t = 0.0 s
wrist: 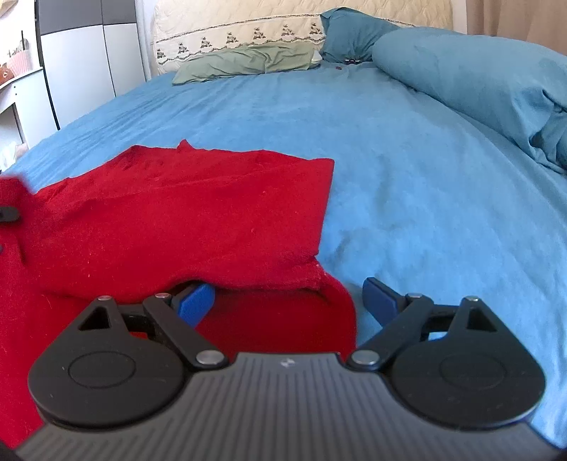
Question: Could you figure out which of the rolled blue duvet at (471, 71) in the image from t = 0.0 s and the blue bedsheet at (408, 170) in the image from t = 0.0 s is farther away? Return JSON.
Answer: {"estimate": "rolled blue duvet"}

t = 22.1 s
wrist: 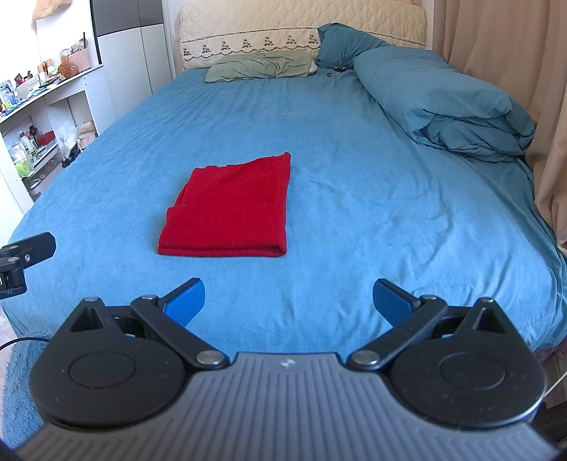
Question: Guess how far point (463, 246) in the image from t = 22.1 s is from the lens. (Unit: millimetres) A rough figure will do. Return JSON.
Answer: {"estimate_mm": 396}

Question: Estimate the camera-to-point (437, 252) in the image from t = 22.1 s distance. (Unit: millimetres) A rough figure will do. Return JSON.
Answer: {"estimate_mm": 392}

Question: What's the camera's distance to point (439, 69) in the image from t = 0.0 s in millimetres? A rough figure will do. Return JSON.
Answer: {"estimate_mm": 404}

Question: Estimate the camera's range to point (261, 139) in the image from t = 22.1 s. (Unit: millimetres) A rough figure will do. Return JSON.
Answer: {"estimate_mm": 712}

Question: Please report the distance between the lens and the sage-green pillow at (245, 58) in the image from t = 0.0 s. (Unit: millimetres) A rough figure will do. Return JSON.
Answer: {"estimate_mm": 879}

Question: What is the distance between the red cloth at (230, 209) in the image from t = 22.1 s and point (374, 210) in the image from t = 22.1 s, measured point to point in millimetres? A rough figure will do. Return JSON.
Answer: {"estimate_mm": 269}

